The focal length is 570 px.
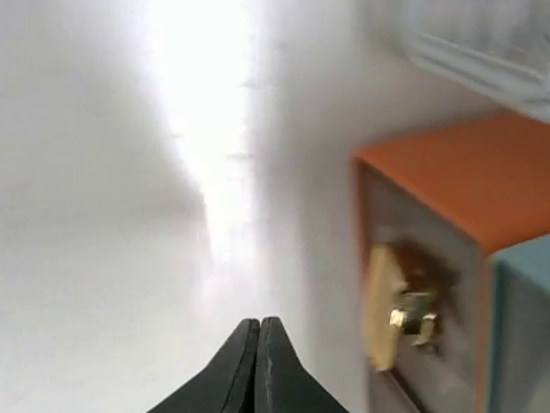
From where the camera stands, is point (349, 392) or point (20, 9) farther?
point (349, 392)

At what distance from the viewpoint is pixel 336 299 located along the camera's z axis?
0.209 m

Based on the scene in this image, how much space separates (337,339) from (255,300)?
0.041 meters

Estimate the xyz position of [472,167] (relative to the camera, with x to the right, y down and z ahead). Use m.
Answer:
(0.054, -0.010, 0.157)

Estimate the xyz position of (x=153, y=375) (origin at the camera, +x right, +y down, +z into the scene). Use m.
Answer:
(-0.043, 0.060, 0.197)

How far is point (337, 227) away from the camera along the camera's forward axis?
0.198m

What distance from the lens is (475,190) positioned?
0.472ft

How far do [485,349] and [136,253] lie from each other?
107 millimetres

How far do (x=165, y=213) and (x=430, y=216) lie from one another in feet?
0.266

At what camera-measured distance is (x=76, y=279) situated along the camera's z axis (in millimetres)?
175

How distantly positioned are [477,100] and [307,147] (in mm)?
63

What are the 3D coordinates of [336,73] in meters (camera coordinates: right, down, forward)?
(0.019, -0.040, 0.177)

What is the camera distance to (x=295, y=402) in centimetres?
8.7

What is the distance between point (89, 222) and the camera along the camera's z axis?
17.0 cm

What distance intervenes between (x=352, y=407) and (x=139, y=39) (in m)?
0.167

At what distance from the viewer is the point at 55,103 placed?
155 mm

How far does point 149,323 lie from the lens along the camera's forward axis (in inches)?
7.45

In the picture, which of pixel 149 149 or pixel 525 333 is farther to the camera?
pixel 149 149

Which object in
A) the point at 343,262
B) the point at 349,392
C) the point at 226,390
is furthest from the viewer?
the point at 349,392

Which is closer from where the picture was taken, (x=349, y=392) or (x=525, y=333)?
(x=525, y=333)

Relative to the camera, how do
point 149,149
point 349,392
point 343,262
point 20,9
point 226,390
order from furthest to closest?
point 349,392
point 343,262
point 149,149
point 20,9
point 226,390

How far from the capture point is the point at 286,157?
0.597 ft

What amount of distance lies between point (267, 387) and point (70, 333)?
0.109 m
